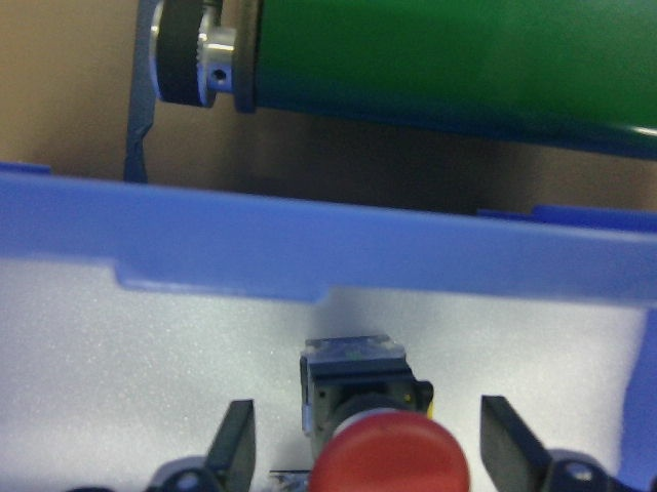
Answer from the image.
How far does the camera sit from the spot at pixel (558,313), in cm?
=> about 20.9 centimeters
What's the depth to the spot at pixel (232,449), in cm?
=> about 13.6 centimeters
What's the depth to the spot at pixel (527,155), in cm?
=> about 20.8 centimeters
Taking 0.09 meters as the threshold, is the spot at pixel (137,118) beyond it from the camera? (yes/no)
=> yes
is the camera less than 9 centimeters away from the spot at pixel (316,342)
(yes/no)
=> no
